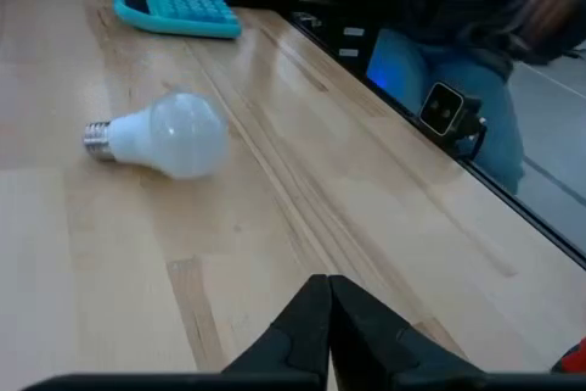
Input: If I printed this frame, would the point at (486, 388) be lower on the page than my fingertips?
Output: Yes.
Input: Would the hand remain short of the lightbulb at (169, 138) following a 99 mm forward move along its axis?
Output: Yes.
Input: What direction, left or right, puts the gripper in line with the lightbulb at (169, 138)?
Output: Pretty sure it's left.
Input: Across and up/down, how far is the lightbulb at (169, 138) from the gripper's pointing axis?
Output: The gripper should go 89 mm left and 21 mm up.
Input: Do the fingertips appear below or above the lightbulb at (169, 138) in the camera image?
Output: In the camera image, the fingertips are below the lightbulb at (169, 138).
